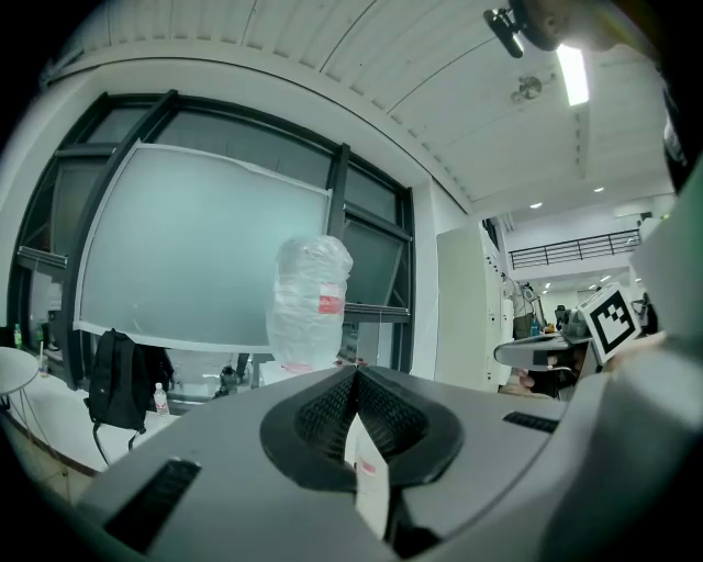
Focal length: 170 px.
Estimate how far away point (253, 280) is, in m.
0.919
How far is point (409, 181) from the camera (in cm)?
172.8
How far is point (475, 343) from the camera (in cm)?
105.7
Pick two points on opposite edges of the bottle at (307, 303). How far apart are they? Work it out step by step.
Physical span ≈ 23.3 cm
Edge pixels: (273, 299), (344, 309)
Apparent span = √((344 - 273)² + (309 - 299)²) = 72 px
